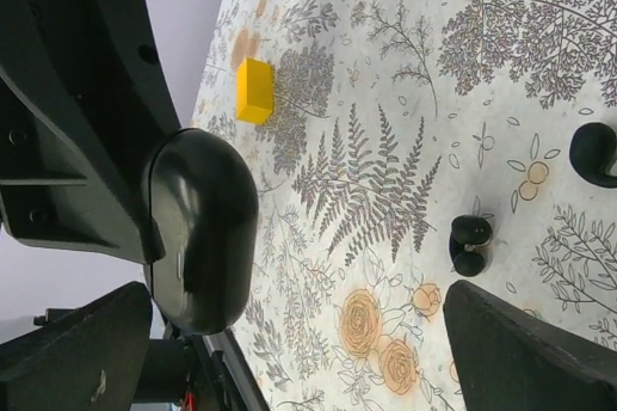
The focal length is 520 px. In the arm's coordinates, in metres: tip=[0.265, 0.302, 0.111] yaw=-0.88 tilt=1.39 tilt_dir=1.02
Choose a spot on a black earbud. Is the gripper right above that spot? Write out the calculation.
Black earbud: at (594, 142)
Where the gripper would land: (540, 317)
Gap right in the picture ≈ 0.040 m
Gap up in the picture ≈ 0.054 m
Picture right, in the arm's axes = (cos(yaw), sin(yaw)) = (cos(-0.88), sin(-0.88)) = (0.637, -0.771)
Picture up, in the arm's axes = (-sin(yaw), cos(yaw)) = (0.771, 0.637)
Move = gap right × picture right + gap up × picture up = 0.040 × (0.637, -0.771) + 0.054 × (0.771, 0.637) = (0.067, 0.004) m
Target = tip + move = (0.265, 0.302) + (0.067, 0.004) = (0.332, 0.306) m
Distance to move = √(0.067² + 0.004²) = 0.067 m
Lined up (within 0.02 m)? 0.067 ≥ 0.02, so no
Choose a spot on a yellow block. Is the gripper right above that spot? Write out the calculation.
Yellow block: at (254, 98)
Where the gripper would land: (540, 317)
Gap right in the picture ≈ -0.225 m
Gap up in the picture ≈ 0.216 m
Picture right, in the arm's axes = (cos(yaw), sin(yaw)) = (cos(-0.88), sin(-0.88)) = (0.637, -0.771)
Picture up, in the arm's axes = (-sin(yaw), cos(yaw)) = (0.771, 0.637)
Move = gap right × picture right + gap up × picture up = -0.225 × (0.637, -0.771) + 0.216 × (0.771, 0.637) = (0.023, 0.311) m
Target = tip + move = (0.265, 0.302) + (0.023, 0.311) = (0.288, 0.613) m
Distance to move = √(0.023² + 0.311²) = 0.312 m
Lined up (within 0.02 m)? 0.312 ≥ 0.02, so no
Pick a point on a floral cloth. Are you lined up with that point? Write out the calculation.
Floral cloth: at (440, 91)
Where the gripper would land: (540, 317)
Gap right in the picture ≈ -0.036 m
Gap up in the picture ≈ 0.122 m
Picture right, in the arm's axes = (cos(yaw), sin(yaw)) = (cos(-0.88), sin(-0.88)) = (0.637, -0.771)
Picture up, in the arm's axes = (-sin(yaw), cos(yaw)) = (0.771, 0.637)
Move = gap right × picture right + gap up × picture up = -0.036 × (0.637, -0.771) + 0.122 × (0.771, 0.637) = (0.071, 0.105) m
Target = tip + move = (0.265, 0.302) + (0.071, 0.105) = (0.336, 0.407) m
Distance to move = √(0.071² + 0.105²) = 0.127 m
Lined up (within 0.02 m)? 0.127 ≥ 0.02, so no
